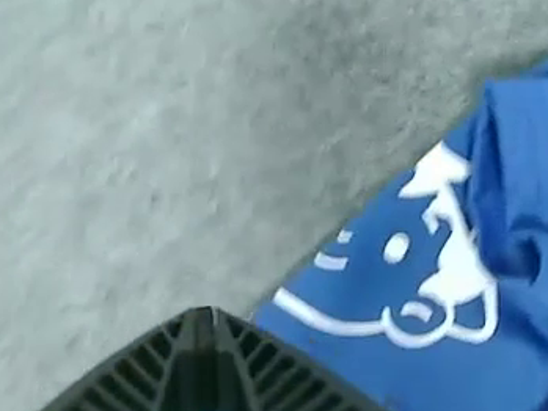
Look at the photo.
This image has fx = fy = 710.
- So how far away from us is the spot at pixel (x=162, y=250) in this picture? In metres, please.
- Approximately 0.329 m.
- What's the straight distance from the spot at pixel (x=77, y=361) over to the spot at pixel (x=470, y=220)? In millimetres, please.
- Approximately 186 mm.
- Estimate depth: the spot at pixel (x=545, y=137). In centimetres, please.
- Approximately 29.7 cm.
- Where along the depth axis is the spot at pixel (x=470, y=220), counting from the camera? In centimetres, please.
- Approximately 30.1 cm.
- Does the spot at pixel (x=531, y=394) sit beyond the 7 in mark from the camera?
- Yes.
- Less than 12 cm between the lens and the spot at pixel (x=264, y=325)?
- No.
